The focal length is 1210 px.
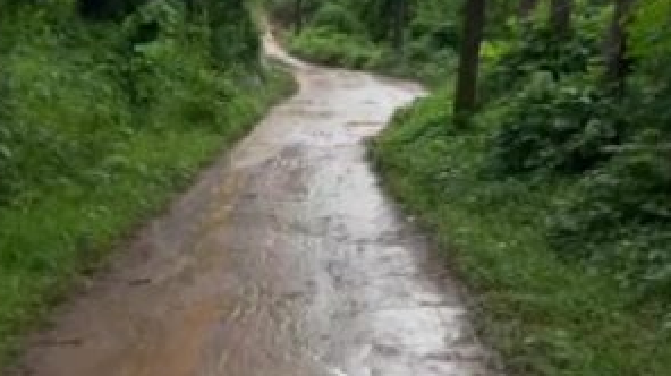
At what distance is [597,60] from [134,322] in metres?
9.49

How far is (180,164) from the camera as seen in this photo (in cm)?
1453

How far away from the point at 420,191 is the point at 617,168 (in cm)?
337

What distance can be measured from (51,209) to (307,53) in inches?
1457

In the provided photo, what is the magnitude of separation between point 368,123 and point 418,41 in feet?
60.5

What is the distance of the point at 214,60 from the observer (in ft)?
84.0

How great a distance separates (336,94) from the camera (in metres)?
30.7

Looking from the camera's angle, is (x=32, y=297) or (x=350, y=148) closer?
(x=32, y=297)

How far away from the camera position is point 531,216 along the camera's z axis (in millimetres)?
10936

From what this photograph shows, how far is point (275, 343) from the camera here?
24.3 feet

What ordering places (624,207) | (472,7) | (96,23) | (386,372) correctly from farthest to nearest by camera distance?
(96,23)
(472,7)
(624,207)
(386,372)

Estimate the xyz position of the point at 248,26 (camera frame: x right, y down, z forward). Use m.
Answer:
(-2.09, -3.86, 28.99)

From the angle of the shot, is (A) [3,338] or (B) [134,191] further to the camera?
(B) [134,191]

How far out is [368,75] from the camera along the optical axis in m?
39.1

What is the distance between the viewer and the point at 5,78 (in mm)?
12055

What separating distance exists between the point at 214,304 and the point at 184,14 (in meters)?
17.3

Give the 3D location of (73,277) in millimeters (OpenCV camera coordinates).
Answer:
(-1891, 646, 8660)

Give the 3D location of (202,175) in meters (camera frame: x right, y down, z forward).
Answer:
(-1.63, -0.15, 14.83)

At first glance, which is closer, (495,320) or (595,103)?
(495,320)

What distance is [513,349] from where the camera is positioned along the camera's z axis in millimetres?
7164

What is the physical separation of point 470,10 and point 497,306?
10.7m

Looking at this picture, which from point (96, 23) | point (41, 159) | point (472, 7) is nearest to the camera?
point (41, 159)

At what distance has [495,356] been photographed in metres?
7.19
